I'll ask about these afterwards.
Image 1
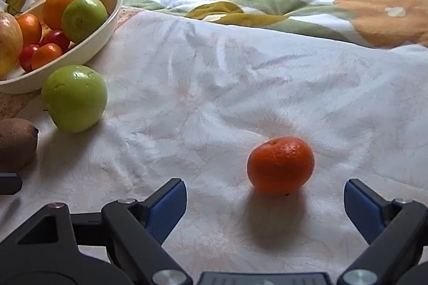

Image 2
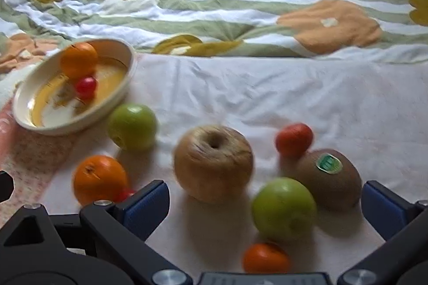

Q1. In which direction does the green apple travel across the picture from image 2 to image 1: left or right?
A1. left

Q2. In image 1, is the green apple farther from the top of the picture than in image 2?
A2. no

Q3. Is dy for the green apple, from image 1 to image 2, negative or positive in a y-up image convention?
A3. negative

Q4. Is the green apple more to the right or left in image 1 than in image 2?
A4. left

